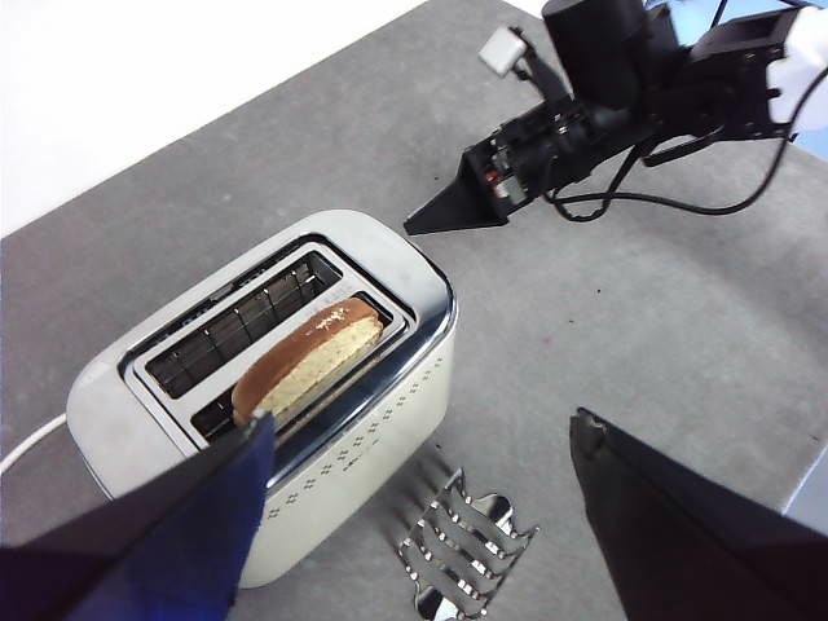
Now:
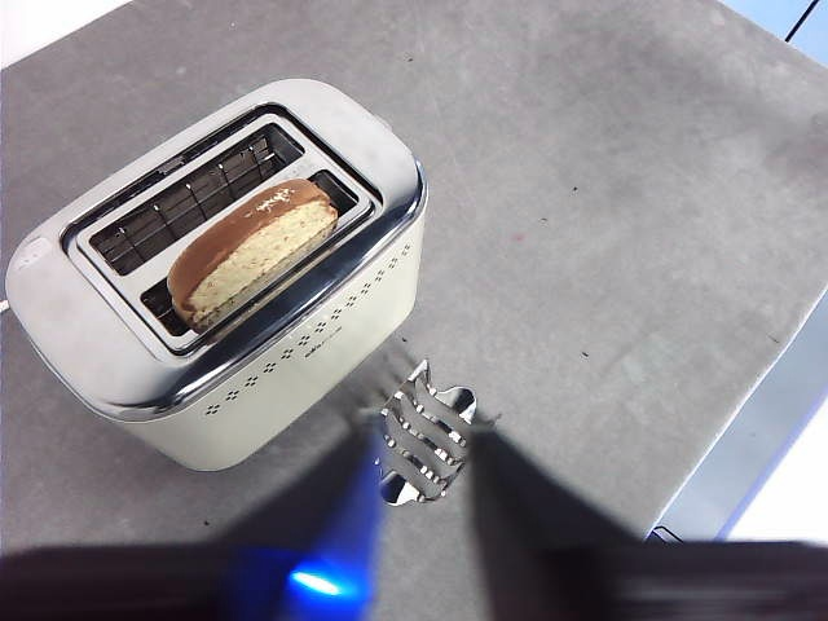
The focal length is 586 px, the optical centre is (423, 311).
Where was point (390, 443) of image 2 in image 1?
[426, 556]
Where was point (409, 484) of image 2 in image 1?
[447, 600]
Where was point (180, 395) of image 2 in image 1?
hidden
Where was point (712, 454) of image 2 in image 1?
hidden
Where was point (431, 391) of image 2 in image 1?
[466, 499]
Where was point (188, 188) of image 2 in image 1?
[236, 312]
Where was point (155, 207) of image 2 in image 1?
[206, 331]
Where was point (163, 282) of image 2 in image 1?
[213, 403]
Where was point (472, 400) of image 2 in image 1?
[508, 508]
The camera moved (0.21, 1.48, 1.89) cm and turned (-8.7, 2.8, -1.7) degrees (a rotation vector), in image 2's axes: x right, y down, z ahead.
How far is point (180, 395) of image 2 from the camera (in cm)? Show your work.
In image 1: hidden, so can't triangulate
Depth ≈ 32.3 cm
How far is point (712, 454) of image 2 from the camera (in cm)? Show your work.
In image 1: hidden, so can't triangulate
Depth ≈ 51.1 cm
